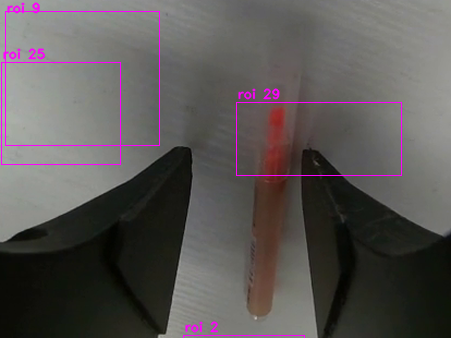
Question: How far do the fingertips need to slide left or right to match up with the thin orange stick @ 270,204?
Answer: Right by 0.009 m.

